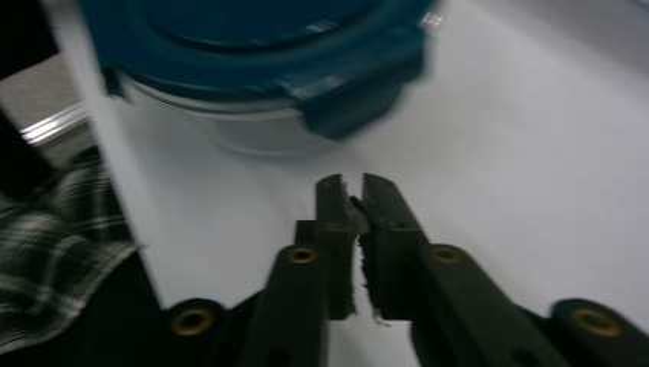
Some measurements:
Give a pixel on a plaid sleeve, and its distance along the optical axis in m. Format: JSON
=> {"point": [48, 253], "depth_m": 0.242}
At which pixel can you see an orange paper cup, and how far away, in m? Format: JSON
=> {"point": null, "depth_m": null}
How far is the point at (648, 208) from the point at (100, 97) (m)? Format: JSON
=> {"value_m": 0.292}
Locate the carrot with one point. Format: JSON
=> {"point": null}
